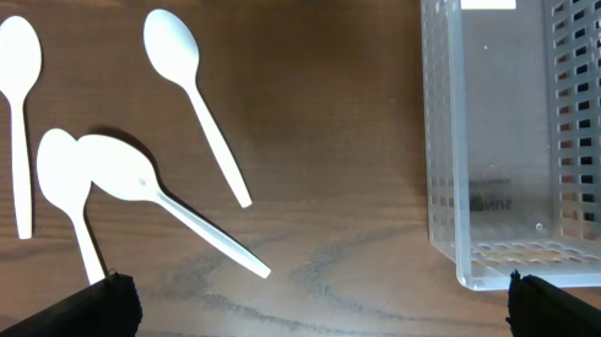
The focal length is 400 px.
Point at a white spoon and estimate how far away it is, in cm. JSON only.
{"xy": [15, 50], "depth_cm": 29.9}
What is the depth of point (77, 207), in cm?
29.4
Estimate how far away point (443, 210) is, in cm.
27.0
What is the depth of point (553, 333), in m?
0.078
